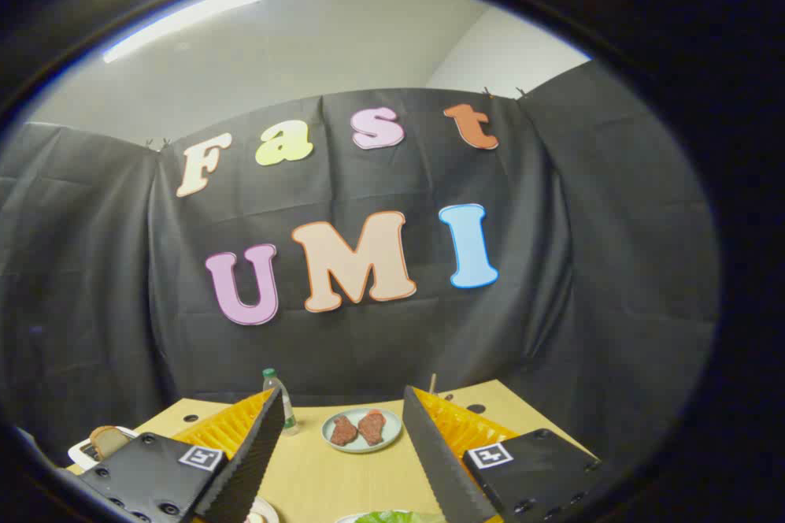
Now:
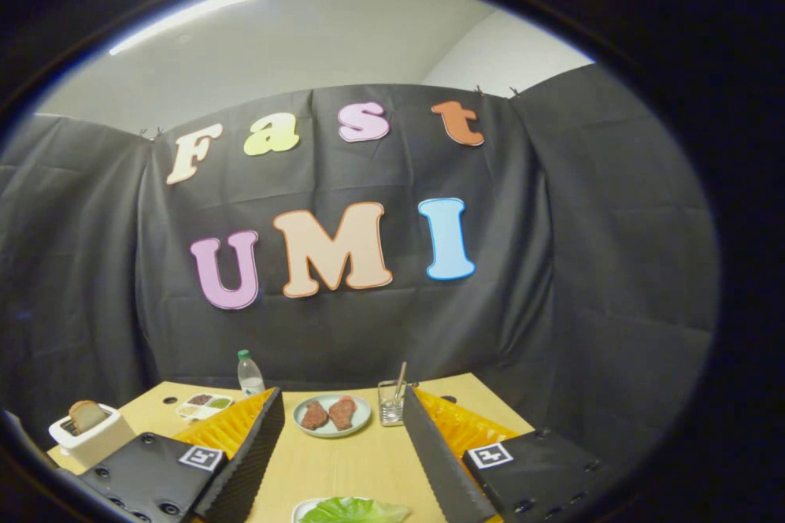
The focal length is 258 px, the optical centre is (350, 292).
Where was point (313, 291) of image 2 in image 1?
[336, 304]
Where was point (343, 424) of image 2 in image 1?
[374, 439]
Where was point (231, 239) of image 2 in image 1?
[247, 253]
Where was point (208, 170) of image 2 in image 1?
[219, 181]
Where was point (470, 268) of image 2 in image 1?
[493, 274]
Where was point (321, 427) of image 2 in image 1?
[351, 442]
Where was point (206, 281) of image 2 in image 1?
[223, 297]
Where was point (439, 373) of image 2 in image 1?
[466, 382]
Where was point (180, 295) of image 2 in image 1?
[197, 311]
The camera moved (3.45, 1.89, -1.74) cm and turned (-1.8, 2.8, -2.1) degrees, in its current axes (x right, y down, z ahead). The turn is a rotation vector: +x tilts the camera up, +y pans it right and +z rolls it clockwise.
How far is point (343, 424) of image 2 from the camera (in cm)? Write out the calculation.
Same point in image 1: (374, 439)
Lens distortion: too large to triangulate
Estimated depth ≈ 54.3 cm
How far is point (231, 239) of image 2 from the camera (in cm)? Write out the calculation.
Same point in image 1: (247, 253)
Lens distortion: too large to triangulate
Estimated depth ≈ 80.8 cm
